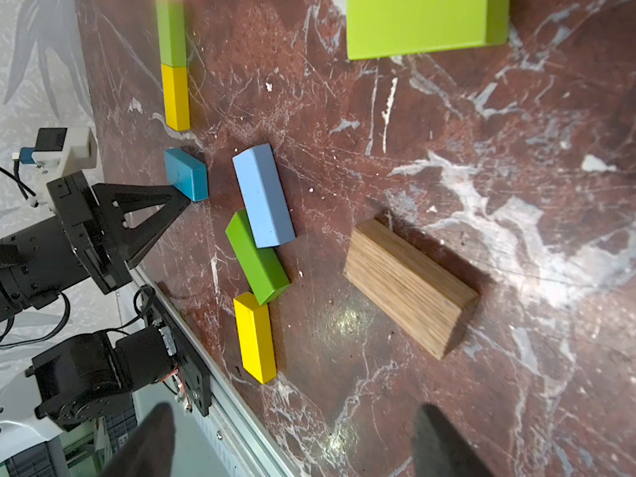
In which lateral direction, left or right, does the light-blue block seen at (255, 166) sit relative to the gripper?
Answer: left
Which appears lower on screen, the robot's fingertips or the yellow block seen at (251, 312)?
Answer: the robot's fingertips
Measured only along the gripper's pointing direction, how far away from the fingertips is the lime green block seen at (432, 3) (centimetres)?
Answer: 8.7 cm
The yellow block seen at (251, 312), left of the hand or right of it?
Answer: left
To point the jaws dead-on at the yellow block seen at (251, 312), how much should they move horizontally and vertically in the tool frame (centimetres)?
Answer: left by 3.3 cm and down by 12.4 cm
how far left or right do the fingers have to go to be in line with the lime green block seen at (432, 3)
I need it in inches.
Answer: right by 1.9 in
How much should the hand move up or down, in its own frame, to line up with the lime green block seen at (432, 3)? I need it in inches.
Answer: up by 3.2 in
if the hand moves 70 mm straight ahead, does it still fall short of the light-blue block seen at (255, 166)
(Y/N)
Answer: Y
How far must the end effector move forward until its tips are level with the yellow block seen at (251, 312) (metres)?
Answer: 0.170 m
